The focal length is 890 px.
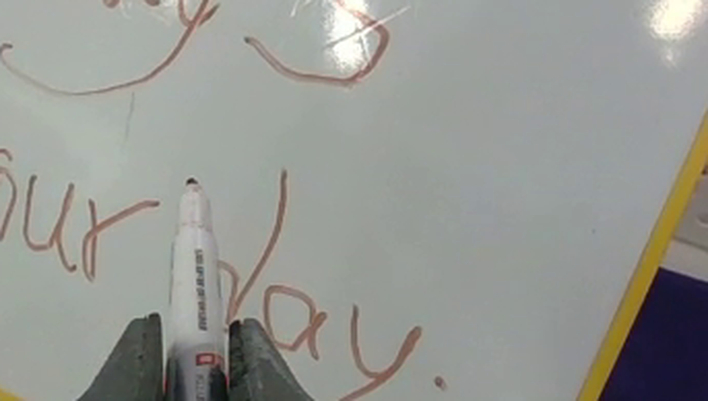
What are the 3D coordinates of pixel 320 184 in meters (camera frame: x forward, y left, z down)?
(0.320, 0.013, -0.005)

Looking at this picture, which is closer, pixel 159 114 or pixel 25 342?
pixel 159 114

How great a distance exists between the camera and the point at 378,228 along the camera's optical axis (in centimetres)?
31.8

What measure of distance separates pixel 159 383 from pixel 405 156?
208mm

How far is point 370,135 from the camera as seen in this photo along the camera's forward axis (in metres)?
0.313

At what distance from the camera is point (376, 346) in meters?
0.324

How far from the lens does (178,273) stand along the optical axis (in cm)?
16.9

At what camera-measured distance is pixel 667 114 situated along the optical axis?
290mm

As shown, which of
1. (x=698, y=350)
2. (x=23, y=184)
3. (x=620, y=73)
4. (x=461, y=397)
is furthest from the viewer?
(x=698, y=350)

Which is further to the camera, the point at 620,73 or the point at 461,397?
the point at 461,397

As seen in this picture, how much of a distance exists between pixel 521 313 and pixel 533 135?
5.9 centimetres

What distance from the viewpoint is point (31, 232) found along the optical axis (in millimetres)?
353

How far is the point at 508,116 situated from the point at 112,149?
5.81 inches

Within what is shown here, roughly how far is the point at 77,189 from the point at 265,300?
8.8cm

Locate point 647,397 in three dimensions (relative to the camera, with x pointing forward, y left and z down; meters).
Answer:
(0.424, -0.130, 0.089)

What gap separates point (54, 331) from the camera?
1.170 feet

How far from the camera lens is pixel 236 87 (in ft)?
1.059

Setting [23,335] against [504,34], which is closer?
[504,34]

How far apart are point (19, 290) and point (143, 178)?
7.8 cm

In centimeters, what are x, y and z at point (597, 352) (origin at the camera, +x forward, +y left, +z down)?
(30.6, -7.8, 5.0)

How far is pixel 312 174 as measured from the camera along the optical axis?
0.321m

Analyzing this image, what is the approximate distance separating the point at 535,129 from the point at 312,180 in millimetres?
77

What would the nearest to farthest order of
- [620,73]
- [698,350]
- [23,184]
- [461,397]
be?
[620,73], [461,397], [23,184], [698,350]
